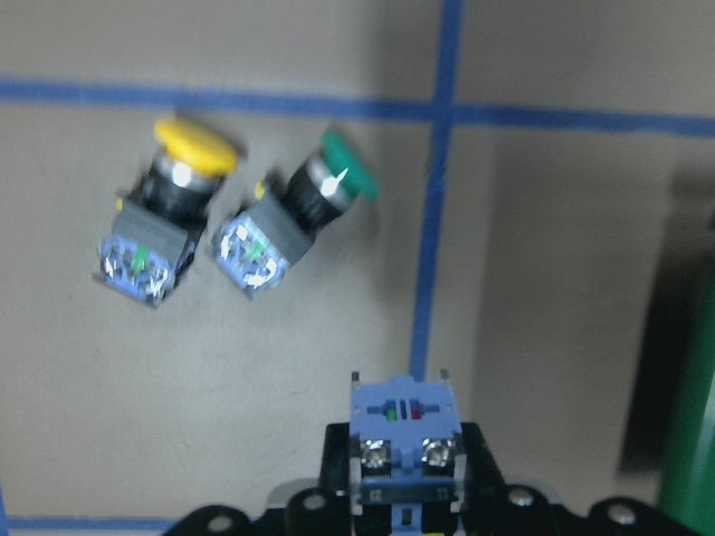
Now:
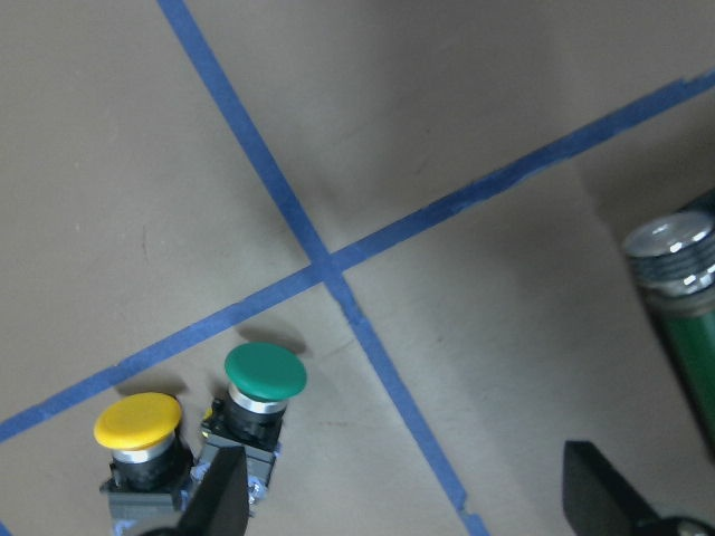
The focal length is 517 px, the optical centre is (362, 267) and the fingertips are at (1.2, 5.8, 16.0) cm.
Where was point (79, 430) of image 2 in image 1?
[106, 137]
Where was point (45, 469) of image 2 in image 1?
[42, 154]
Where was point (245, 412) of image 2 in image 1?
[313, 191]
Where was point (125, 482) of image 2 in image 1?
[150, 199]
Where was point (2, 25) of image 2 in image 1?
out of view
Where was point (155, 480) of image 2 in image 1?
[179, 216]
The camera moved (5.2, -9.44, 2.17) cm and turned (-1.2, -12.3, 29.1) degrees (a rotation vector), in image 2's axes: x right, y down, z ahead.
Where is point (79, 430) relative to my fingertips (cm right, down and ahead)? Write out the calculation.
Match in image 1: (106, 137)
Lens distortion: small
Without the rotation = (106, 137) rotated by (1.2, 12.3, -29.1) degrees = (198, 241)
Parallax in y = 241 - 430 = -189 px
Pixels from centre = 241 - 267 = -26 px
Depth = (focal length * move down - pixels from centre * move ahead) / parallax = (517 * (-9.44) - (-26) * 2.17) / (-189) = (-4880.48 - (-56.42)) / (-189) = -4824.06 / (-189) = 25.5 cm
Right of the camera = (x - centre x) * depth / focal length = (79 - 362) * 25.5 / 517 = -14.0 cm
Down from the camera = (y - centre y) * depth / focal length = (430 - 267) * 25.5 / 517 = 8.0 cm
From the fingertips = (right, down, depth) - fingertips = (-14.0, 8.0, 25.5) - (1.2, 5.8, 16.0) = (-15.2, 2.2, 9.5) cm
Between the fingers? no
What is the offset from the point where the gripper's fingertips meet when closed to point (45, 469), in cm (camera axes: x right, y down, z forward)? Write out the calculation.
Match in image 1: (42, 154)
Lens distortion: small
Without the rotation = (42, 154) rotated by (1.2, 12.3, -29.1) degrees = (160, 282)
Parallax in y = 282 - 469 = -187 px
Pixels from centre = 282 - 267 = 15 px
Depth = (focal length * move down - pixels from centre * move ahead) / parallax = (517 * (-9.44) - 15 * 2.17) / (-187) = (-4880.48 - 32.55) / (-187) = -4913.03 / (-187) = 26.3 cm
Right of the camera = (x - centre x) * depth / focal length = (45 - 362) * 26.3 / 517 = -16.1 cm
Down from the camera = (y - centre y) * depth / focal length = (469 - 267) * 26.3 / 517 = 10.3 cm
From the fingertips = (right, down, depth) - fingertips = (-16.1, 10.3, 26.3) - (1.2, 5.8, 16.0) = (-17.3, 4.5, 10.3) cm
Between the fingers? no
